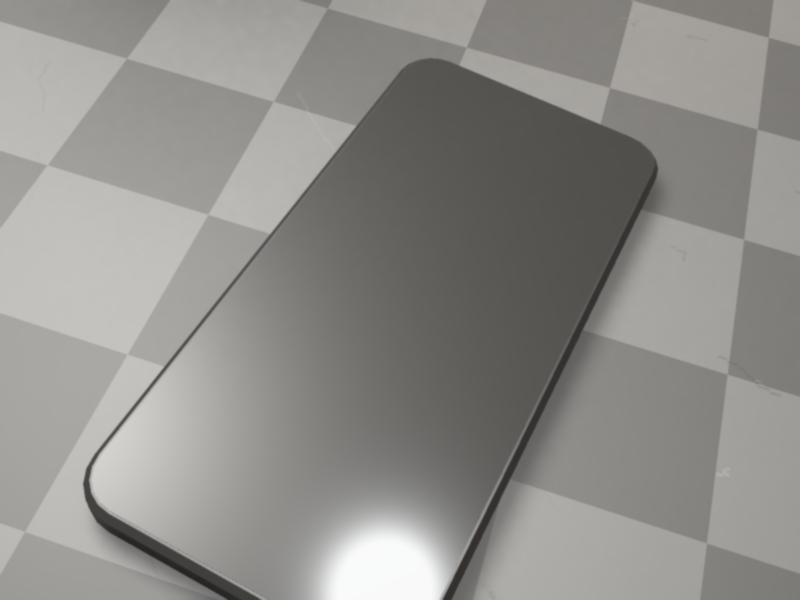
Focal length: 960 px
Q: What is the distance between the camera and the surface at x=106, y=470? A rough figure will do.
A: 0.19 m
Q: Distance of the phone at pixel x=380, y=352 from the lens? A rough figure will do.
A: 0.21 m
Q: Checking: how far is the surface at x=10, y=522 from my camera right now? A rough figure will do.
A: 0.19 m
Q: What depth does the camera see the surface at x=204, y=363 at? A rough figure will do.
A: 0.21 m
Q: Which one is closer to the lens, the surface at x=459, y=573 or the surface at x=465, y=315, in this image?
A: The surface at x=459, y=573
